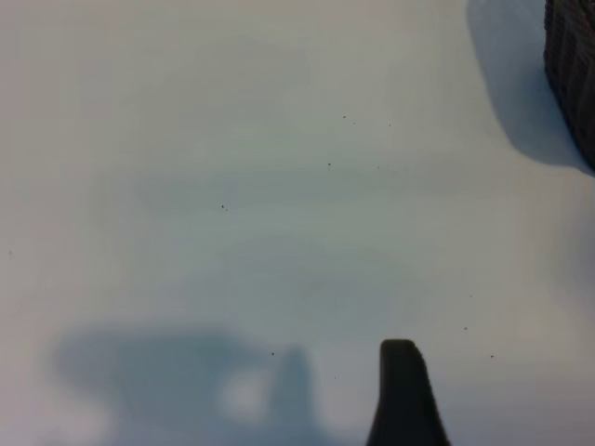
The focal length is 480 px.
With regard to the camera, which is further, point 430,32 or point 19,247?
point 430,32

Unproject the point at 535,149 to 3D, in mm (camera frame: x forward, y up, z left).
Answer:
(383, 49, -184)

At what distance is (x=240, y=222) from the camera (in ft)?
1.12

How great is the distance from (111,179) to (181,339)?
14.0 cm

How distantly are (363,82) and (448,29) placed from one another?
11.1 cm

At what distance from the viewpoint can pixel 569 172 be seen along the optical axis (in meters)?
0.37

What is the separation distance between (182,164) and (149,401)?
17.3cm

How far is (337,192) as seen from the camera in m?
0.36

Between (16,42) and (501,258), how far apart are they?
1.505 feet

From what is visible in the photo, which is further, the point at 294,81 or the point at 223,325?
the point at 294,81

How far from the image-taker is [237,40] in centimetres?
45.3

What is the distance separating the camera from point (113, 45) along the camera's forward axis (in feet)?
1.47

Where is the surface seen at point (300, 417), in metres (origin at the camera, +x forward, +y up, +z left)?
(0.272, -0.117, 0.001)

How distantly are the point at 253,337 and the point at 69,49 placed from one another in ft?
1.07

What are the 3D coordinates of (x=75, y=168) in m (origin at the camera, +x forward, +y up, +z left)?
(0.367, 0.032, 0.173)

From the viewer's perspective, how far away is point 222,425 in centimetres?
27.0

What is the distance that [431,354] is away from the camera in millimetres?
292

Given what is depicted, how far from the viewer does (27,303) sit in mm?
308

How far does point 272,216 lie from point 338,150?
0.08 m

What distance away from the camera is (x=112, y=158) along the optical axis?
0.37 meters

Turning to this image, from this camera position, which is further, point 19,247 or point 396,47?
point 396,47
